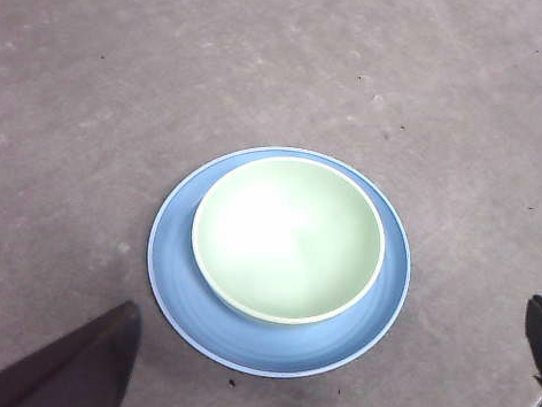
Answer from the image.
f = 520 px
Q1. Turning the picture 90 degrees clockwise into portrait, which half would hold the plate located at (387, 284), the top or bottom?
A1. Bottom.

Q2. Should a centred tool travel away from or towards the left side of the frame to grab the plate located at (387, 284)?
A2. Away from.

